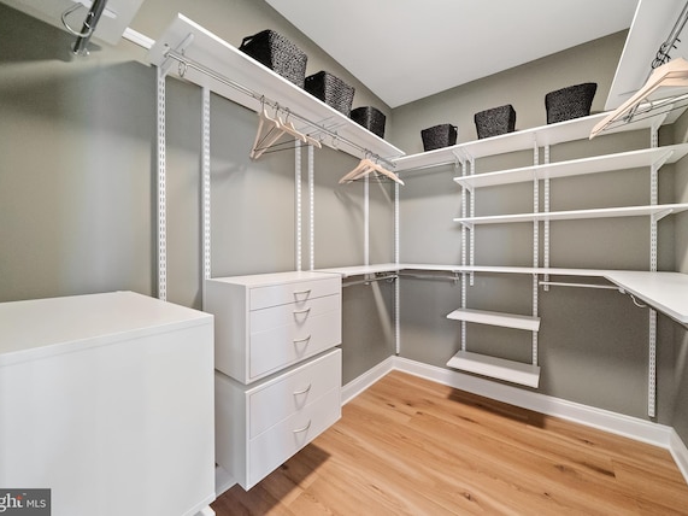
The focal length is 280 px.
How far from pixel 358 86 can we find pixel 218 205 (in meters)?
1.76

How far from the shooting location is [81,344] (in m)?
0.60

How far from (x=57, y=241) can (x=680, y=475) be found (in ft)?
10.3

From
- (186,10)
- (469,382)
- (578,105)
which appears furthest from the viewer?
(469,382)

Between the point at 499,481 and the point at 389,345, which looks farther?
the point at 389,345

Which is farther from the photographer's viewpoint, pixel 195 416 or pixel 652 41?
pixel 652 41

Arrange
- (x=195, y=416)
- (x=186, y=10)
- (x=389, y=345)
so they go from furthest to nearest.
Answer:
1. (x=389, y=345)
2. (x=186, y=10)
3. (x=195, y=416)

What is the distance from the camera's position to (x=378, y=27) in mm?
1832

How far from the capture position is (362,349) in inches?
95.3

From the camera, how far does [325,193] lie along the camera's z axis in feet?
6.95

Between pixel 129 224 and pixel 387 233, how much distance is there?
208 centimetres

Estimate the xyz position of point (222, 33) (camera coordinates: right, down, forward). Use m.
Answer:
(-0.64, -1.19, 1.49)

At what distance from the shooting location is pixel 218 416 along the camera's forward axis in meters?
1.26

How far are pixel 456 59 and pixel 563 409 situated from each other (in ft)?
8.93

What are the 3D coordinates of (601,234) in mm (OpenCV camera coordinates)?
(1777, -160, 1844)

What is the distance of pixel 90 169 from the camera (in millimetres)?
1120

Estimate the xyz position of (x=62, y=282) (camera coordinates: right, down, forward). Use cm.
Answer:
(-104, 9, 107)

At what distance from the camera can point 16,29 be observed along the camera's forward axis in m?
0.98

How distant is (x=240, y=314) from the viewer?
1.18m

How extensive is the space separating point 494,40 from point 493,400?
269 centimetres

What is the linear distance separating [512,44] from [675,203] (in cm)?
147

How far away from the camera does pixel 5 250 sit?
97 centimetres

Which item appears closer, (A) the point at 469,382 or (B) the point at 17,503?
(B) the point at 17,503
